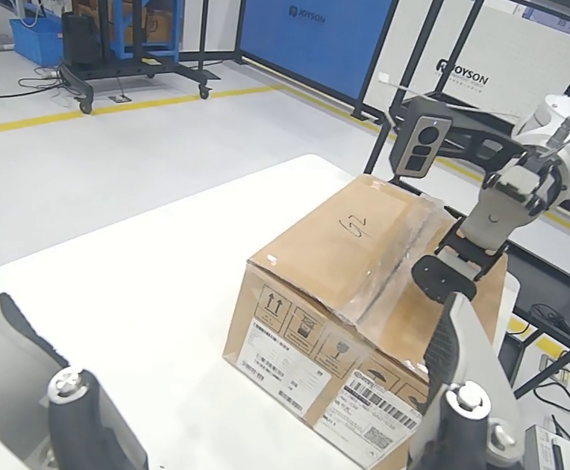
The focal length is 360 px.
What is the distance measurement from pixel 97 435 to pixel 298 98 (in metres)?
3.755

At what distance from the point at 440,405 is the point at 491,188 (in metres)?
0.270

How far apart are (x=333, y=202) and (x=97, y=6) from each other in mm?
2994

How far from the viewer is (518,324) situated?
1527 mm

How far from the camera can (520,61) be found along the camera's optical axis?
2.659 m

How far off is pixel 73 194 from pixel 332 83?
271.3cm

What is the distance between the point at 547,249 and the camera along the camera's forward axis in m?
2.328

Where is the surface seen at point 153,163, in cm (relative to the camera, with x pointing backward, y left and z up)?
(-199.0, 72.1, 39.2)

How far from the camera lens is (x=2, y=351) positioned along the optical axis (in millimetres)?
71

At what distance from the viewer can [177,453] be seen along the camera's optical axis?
0.335m

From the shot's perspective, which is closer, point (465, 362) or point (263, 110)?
point (465, 362)

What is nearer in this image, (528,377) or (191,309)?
(191,309)

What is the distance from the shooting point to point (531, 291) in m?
1.128

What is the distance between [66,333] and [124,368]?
3.38 inches

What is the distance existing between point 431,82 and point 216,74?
1921mm

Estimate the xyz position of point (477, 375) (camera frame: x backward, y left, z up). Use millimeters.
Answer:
(-93, -53, -38)

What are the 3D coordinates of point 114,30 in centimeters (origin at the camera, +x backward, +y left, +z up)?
(-286.1, 131.7, 158.1)

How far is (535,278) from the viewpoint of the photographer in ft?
3.930

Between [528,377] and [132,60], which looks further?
[132,60]

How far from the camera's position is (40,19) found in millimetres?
2788

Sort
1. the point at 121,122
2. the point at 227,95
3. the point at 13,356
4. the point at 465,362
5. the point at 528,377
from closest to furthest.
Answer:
the point at 13,356, the point at 465,362, the point at 528,377, the point at 121,122, the point at 227,95

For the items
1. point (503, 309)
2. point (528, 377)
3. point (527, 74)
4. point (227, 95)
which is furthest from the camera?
point (227, 95)

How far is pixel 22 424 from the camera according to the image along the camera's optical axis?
0.220ft
